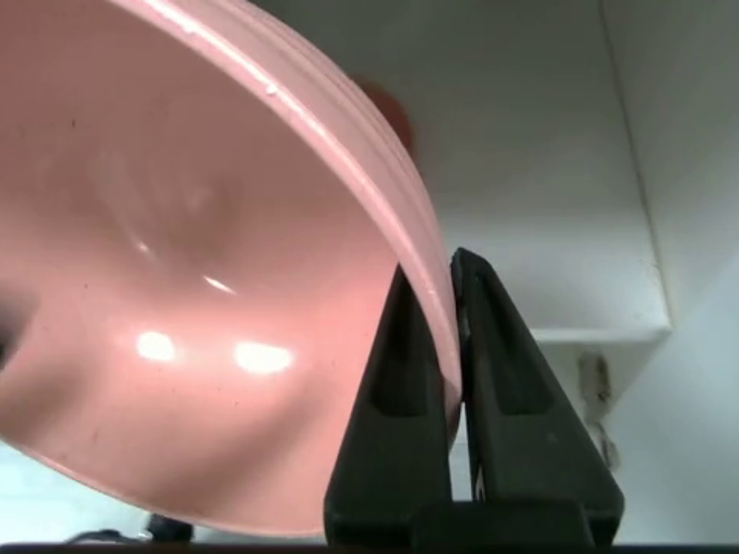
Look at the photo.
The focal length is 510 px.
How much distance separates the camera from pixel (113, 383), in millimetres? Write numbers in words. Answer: one hundred sixty-three millimetres
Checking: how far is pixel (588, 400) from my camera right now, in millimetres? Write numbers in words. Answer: four hundred fourteen millimetres
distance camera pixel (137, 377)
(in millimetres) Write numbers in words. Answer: one hundred sixty-five millimetres
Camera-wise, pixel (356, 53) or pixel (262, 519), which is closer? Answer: pixel (262, 519)
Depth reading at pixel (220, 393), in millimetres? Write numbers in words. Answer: one hundred sixty-seven millimetres
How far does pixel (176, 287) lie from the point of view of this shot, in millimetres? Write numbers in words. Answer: one hundred sixty-seven millimetres
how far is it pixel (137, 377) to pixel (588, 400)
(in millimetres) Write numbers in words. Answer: three hundred sixty-seven millimetres
